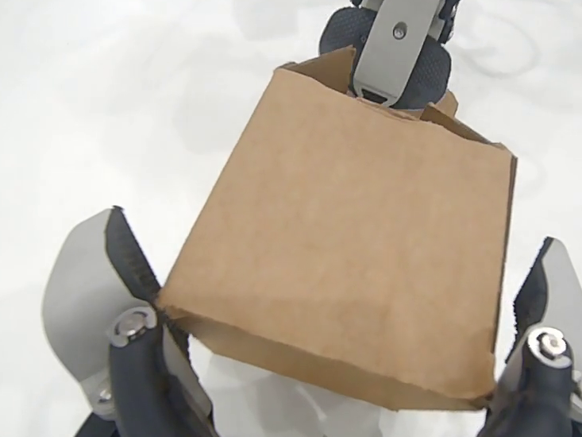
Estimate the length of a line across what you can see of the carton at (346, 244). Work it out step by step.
Physical size ≈ 7.9 cm
Opposite edges: (210, 194), (498, 301)
Size in pixels = √((498 - 210)² + (301 - 194)²) = 307 px
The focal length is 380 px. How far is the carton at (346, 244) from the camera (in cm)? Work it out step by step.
Distance = focal length × physical size / size in pixels = 380 × 7.9 / 307 = 9.8 cm
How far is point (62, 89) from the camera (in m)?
0.194
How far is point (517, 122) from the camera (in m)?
0.244
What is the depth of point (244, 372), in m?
0.152
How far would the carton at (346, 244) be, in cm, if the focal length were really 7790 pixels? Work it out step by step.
Distance = focal length × physical size / size in pixels = 7790 × 7.9 / 307 = 200.5 cm
